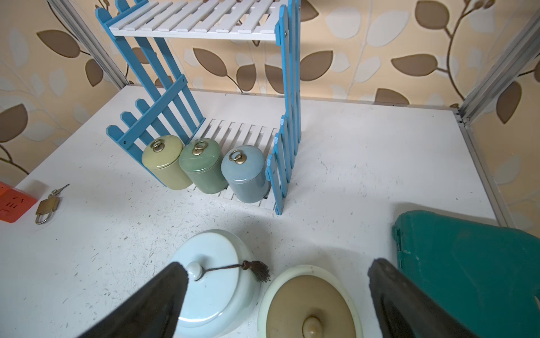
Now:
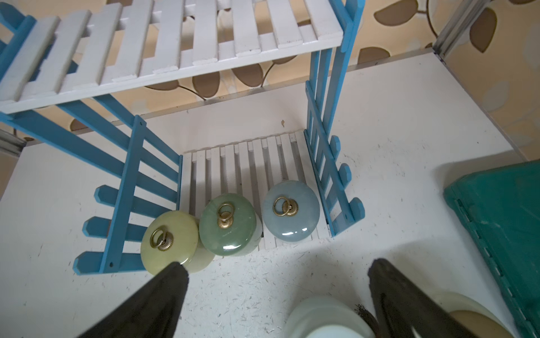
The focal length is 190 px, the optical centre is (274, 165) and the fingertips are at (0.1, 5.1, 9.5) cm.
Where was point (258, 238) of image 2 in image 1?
[222, 188]
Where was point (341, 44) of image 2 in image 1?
[275, 40]
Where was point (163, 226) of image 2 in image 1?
[162, 139]
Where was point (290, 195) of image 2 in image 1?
[245, 152]
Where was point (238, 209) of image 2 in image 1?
[208, 147]
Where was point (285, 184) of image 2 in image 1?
[246, 145]
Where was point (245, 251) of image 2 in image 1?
[207, 190]
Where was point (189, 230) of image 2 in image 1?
[175, 148]
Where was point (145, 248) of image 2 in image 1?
[147, 149]
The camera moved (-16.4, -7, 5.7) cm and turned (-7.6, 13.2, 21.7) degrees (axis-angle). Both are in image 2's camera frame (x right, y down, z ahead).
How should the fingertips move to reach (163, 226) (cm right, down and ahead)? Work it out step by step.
Same point in image 1: (162, 139)
Lens distortion: small
Corrected for the turn = (162, 139) rotated by (7.6, -13.2, -21.7) degrees = (84, 168)
Parallax in x = 84 − 163 = -79 px
Pixels from centre = 84 − 274 = -190 px
Depth = (focal length × move right − pixels from centre × move ahead) ÷ parallax = (190 × (-16.4) − (-190) × 5.7) ÷ (-79) = (-3116 − (-1083)) ÷ (-79) = -2033 ÷ (-79) = 25.7 cm
Right of the camera ≈ -15.1 cm
Down from the camera ≈ 7.8 cm
Offset = (right, down, depth) − fingertips = (-15.1, 7.8, 25.7) − (0.1, 5.1, 9.5) = (-15.2, 2.7, 16.2) cm
Between the fingers? no
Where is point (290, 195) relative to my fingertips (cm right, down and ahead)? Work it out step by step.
Same point in image 1: (245, 152)
Lens distortion: small
Corrected for the turn = (245, 152) rotated by (7.6, -13.2, -21.7) degrees = (190, 146)
Parallax in x = 190 − 290 = -100 px
Pixels from centre = 190 − 274 = -84 px
Depth = (focal length × move right − pixels from centre × move ahead) ÷ parallax = (190 × (-16.4) − (-84) × 5.7) ÷ (-100) = (-3116 − (-478.8)) ÷ (-100) = -2637.2 ÷ (-100) = 26.4 cm
Right of the camera ≈ 2.2 cm
Down from the camera ≈ 4.0 cm
Offset = (right, down, depth) − fingertips = (2.2, 4.0, 26.4) − (0.1, 5.1, 9.5) = (2.1, -1.1, 16.9) cm
Between the fingers? no
